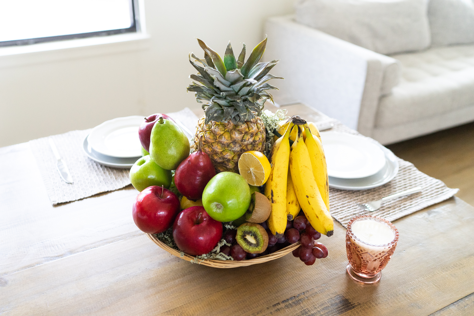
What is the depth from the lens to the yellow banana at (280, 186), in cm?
77.3
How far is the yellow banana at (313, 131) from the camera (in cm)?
90.4
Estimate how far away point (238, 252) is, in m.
0.705
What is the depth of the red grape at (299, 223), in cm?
74.3
